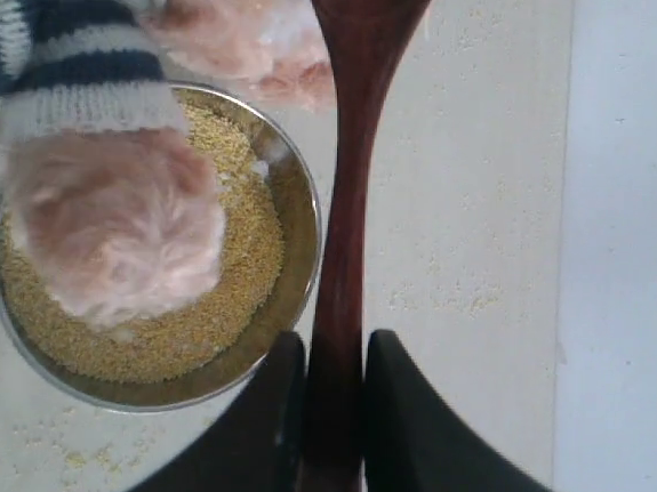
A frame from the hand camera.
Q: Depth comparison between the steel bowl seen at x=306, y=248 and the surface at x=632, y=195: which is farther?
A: the surface at x=632, y=195
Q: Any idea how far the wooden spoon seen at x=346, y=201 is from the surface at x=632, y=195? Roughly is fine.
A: 42 centimeters
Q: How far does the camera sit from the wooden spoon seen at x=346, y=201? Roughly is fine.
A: 11 centimeters
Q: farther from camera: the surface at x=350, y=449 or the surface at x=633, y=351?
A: the surface at x=633, y=351
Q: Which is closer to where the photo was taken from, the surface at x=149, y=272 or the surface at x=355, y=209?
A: the surface at x=355, y=209
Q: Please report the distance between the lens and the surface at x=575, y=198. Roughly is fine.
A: 50 centimeters
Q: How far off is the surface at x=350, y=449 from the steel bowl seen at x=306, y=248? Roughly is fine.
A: 18 centimeters
